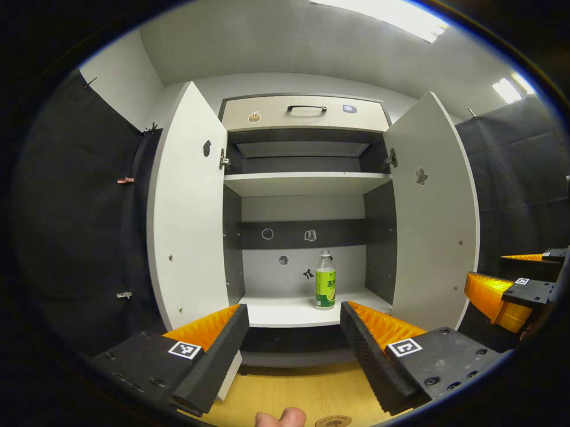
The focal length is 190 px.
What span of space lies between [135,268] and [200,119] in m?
0.967

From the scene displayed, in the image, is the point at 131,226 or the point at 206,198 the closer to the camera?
the point at 206,198

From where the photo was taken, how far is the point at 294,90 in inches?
49.89

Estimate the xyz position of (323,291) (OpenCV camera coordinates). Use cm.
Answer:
(11.5, 27.1, 52.7)

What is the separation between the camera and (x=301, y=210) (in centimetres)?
73.4

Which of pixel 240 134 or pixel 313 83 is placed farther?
pixel 313 83

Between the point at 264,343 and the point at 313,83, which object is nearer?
the point at 264,343

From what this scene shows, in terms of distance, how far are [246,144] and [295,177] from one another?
0.869ft

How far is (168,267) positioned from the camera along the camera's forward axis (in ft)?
0.769

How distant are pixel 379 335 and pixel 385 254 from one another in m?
0.543

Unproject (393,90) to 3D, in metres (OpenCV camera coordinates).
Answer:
(1.108, -1.471, 1.327)

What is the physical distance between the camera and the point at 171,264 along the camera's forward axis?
9.58 inches

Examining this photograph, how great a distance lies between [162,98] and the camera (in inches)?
40.87

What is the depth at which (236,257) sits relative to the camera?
25.06 inches

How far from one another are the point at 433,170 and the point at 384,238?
317 millimetres

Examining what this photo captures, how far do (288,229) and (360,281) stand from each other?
39.4 centimetres

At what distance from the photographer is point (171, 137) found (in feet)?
0.791

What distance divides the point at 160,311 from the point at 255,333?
0.583 meters

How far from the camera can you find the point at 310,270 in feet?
2.320

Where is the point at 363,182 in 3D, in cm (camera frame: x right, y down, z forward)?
(25.0, -11.4, 56.2)

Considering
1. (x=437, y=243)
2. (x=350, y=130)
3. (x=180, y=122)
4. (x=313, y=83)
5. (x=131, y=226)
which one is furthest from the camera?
(x=313, y=83)

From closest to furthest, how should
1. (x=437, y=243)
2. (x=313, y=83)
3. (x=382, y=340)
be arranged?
(x=382, y=340), (x=437, y=243), (x=313, y=83)

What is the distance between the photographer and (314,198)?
2.425 ft
